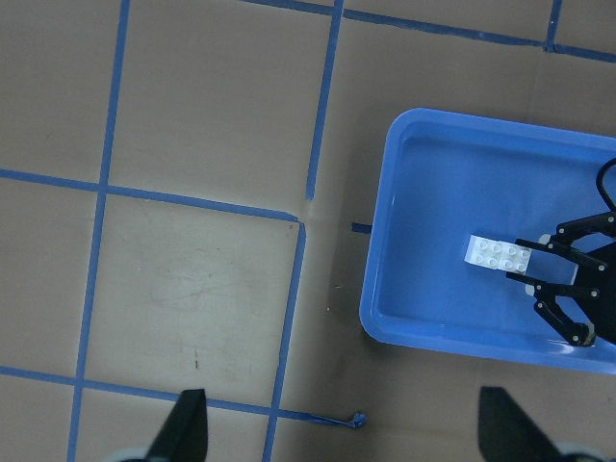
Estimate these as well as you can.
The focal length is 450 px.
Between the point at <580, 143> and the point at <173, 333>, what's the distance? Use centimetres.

roughly 51.5 centimetres

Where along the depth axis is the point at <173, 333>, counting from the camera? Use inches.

roughly 21.2 inches

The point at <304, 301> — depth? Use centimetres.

roughly 53.4 centimetres

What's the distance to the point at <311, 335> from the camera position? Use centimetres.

roughly 53.7 centimetres

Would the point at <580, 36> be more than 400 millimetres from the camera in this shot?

yes

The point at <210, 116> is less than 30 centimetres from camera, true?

no

